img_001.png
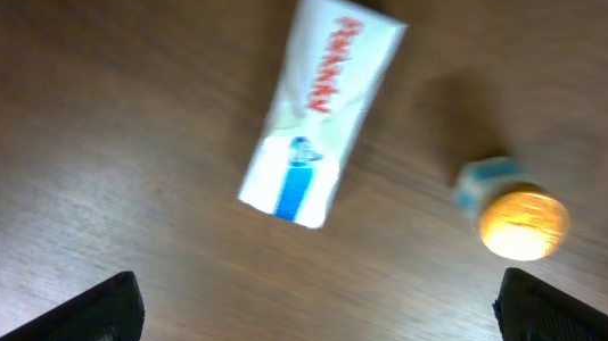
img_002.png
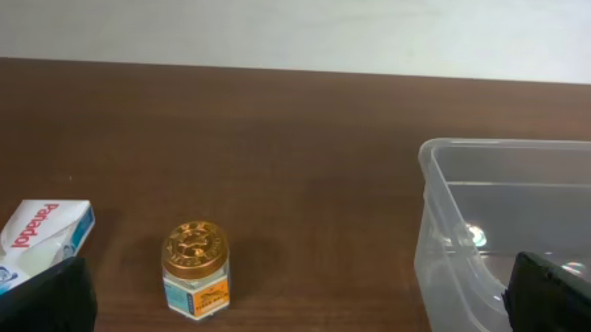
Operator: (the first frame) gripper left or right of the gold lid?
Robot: Left
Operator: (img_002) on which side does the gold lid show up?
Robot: Left
